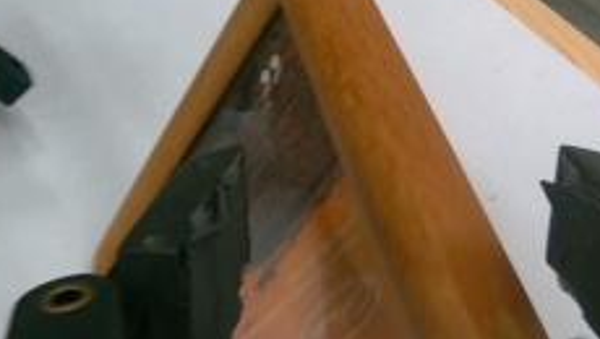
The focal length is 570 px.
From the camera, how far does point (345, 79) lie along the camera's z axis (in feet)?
0.319

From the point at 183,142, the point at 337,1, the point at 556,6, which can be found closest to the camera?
the point at 337,1

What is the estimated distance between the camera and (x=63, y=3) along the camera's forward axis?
347 mm

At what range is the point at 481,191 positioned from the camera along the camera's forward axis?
30.0 cm

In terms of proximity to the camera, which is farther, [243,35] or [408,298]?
[243,35]

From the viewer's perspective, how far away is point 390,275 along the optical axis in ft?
0.295

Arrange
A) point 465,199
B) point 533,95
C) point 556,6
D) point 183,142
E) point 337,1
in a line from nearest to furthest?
point 465,199 → point 337,1 → point 183,142 → point 533,95 → point 556,6

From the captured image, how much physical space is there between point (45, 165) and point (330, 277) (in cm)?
22.5

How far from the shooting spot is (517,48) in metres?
0.373

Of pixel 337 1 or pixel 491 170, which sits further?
pixel 491 170

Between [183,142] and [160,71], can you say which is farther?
[160,71]

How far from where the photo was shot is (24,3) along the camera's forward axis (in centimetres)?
34.5

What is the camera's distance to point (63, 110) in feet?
0.997

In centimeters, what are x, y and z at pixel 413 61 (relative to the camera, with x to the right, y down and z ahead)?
(7.2, -6.9, 35.3)

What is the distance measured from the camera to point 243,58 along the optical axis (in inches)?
6.18

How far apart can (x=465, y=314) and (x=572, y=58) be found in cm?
35.4

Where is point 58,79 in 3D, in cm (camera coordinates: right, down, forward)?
(-12.8, -4.9, 31.5)

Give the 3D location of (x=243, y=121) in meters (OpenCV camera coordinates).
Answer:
(-0.015, -0.013, 0.155)

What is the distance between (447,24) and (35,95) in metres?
0.256

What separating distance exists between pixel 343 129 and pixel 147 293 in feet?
0.142

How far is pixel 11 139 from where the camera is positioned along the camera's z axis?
0.955 feet

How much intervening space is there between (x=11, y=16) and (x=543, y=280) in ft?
1.068

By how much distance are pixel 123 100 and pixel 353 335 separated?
25.1 centimetres
